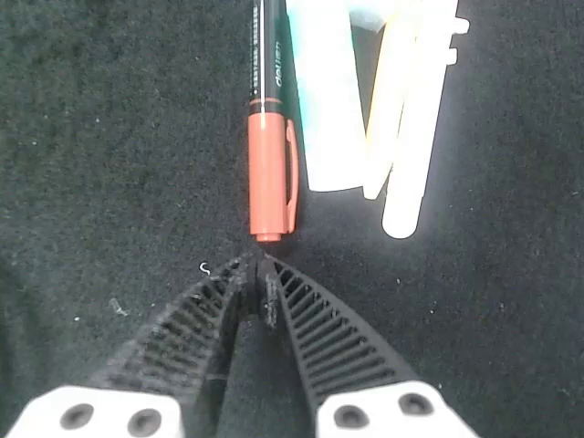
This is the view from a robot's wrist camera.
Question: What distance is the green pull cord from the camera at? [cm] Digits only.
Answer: No green pull cord visible

Question: How far into the scene is the point at (343, 408), counting from the camera? [cm] Digits only.
Answer: 7.4

Question: How far from the camera would you say the point at (555, 145) is? [cm] Digits only.
Answer: 15.1

Question: Where in the image do you see the red pen, and how far from the camera (in cm)?
Answer: (273, 174), 13.1 centimeters

